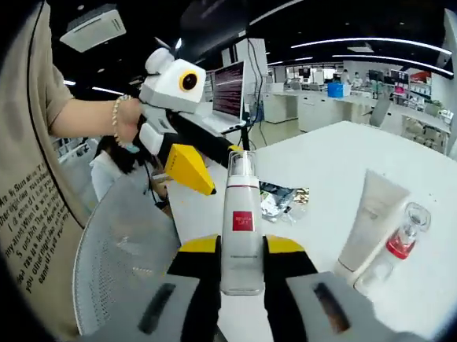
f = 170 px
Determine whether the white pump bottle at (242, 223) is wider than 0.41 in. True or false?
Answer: True.
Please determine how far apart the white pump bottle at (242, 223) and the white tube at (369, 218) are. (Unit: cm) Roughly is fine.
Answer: 15
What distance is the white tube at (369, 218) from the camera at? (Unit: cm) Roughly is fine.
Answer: 14
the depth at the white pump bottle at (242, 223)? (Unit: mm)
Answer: 102
